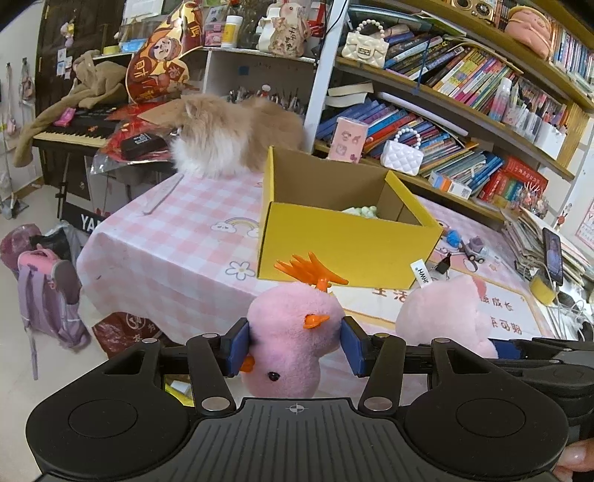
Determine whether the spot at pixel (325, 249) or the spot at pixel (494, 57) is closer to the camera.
spot at pixel (325, 249)
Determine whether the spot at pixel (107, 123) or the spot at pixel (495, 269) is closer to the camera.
spot at pixel (495, 269)
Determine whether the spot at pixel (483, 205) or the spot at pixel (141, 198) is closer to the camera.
spot at pixel (141, 198)
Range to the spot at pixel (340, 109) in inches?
31.1
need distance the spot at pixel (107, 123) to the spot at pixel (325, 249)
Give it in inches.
35.1
